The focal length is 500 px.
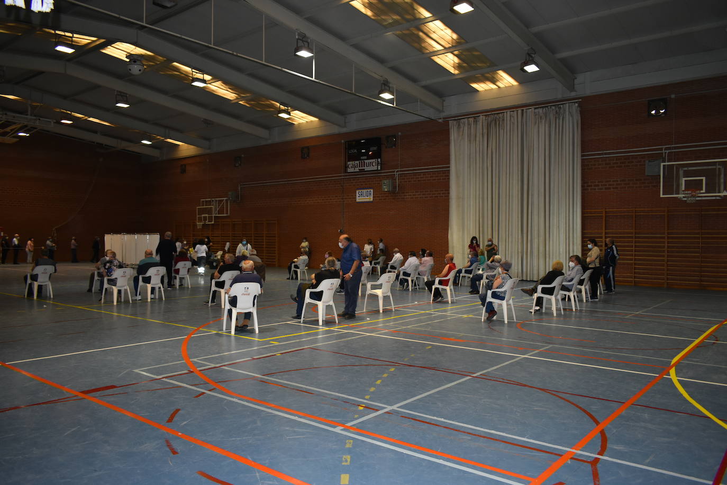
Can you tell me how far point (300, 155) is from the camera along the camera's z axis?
22922mm

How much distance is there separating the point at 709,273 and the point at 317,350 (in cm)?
1280

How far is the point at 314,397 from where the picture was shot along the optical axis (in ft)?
14.7

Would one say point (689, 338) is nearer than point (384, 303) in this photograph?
Yes

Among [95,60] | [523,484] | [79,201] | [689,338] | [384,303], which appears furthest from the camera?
[79,201]

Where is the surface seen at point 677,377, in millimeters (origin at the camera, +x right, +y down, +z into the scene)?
(3287, 1409, 5238)

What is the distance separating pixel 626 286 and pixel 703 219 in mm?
2779

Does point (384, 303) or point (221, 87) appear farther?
point (221, 87)

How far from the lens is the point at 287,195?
2358cm

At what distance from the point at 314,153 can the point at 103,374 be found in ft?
59.0

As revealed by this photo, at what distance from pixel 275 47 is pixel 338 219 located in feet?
27.7

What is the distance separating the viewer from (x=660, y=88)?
1441cm

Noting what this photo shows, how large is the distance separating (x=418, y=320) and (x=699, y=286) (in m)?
9.95

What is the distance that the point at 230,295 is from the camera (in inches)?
292

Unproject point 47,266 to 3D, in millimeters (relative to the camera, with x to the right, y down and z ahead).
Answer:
(-7240, 539, 11461)

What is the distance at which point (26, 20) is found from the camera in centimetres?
1301

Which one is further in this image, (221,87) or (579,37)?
(221,87)

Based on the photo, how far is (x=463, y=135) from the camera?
18.0 metres

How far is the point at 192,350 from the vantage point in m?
6.37

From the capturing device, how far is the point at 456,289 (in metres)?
14.8

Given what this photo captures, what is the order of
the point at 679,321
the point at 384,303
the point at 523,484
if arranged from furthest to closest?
the point at 384,303 → the point at 679,321 → the point at 523,484

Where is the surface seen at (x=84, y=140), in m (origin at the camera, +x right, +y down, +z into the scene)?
(-15.07, -5.53, 27.03)

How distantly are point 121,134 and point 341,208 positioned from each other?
542 inches
